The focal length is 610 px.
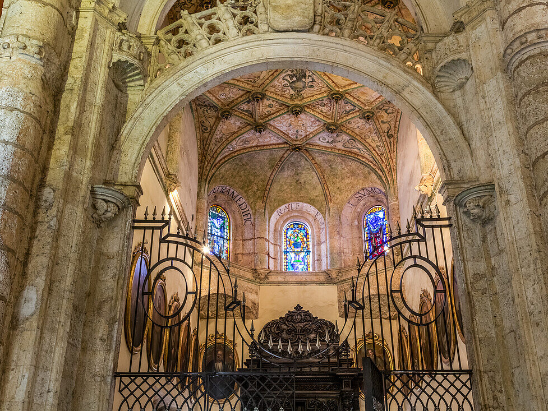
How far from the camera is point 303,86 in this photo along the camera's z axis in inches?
556

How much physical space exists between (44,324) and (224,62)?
3.69 m

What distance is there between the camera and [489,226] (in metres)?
6.03

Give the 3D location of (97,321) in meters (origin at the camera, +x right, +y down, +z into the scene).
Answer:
(-1.71, 1.12, 5.89)

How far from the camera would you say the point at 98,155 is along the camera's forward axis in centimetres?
635

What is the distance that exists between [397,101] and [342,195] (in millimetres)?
9799

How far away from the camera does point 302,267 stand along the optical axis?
54.2 ft

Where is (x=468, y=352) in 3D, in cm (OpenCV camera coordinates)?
(185, 140, 576)

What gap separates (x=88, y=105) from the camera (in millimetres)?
6379

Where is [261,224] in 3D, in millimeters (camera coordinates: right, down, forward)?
(-350, 518, 16486)

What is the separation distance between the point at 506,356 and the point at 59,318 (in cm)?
402

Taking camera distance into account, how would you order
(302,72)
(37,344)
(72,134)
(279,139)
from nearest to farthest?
1. (37,344)
2. (72,134)
3. (302,72)
4. (279,139)

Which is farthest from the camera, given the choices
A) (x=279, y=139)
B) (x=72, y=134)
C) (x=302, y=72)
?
(x=279, y=139)

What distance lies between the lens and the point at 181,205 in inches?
487

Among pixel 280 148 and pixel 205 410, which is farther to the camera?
pixel 280 148

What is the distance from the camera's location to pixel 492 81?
20.6 feet

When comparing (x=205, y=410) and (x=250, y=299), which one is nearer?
(x=205, y=410)

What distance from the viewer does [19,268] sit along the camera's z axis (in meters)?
5.29

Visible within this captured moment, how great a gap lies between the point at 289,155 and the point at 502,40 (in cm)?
1033

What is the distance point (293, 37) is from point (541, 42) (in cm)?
287

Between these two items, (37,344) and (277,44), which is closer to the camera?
(37,344)

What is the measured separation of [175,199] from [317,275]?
17.9 feet

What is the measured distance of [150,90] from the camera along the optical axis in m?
7.08
